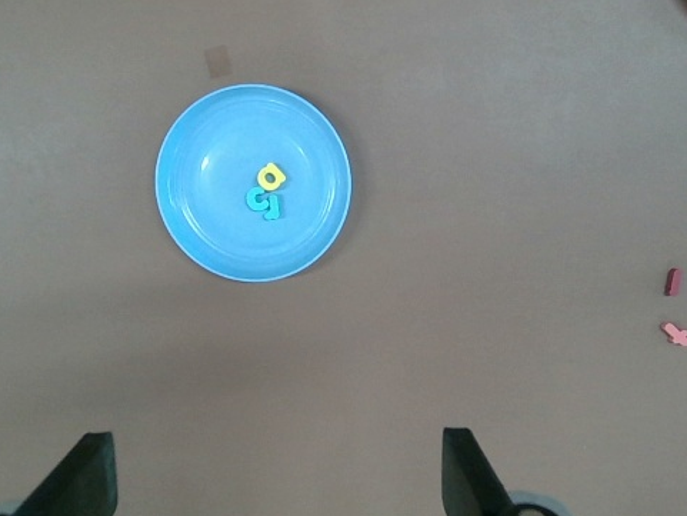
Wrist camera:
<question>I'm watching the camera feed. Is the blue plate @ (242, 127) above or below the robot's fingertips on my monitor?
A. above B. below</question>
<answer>A. above</answer>
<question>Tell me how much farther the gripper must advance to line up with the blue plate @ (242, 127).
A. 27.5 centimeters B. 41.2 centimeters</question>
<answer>B. 41.2 centimeters</answer>
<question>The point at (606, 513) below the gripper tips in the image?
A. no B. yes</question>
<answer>B. yes</answer>
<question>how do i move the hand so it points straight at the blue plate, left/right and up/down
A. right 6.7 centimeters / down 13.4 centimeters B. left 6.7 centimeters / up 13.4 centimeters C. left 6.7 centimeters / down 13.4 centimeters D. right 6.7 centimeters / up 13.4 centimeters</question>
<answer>B. left 6.7 centimeters / up 13.4 centimeters</answer>
